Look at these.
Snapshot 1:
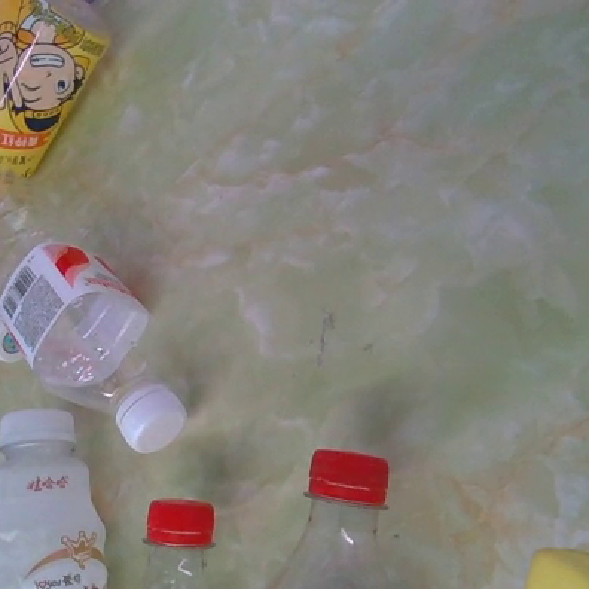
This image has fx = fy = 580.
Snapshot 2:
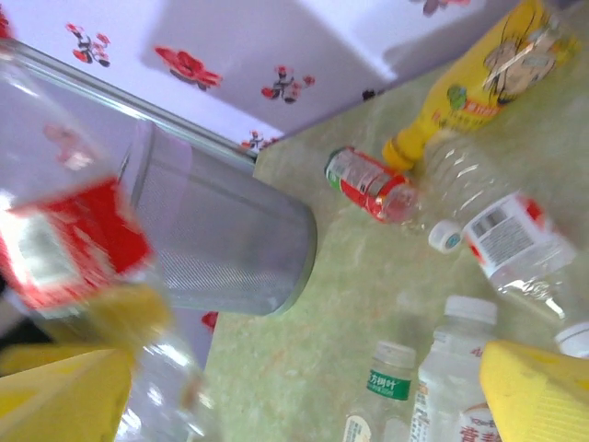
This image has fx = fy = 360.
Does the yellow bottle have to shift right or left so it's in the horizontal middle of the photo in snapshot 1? right
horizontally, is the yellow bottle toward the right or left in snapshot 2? right
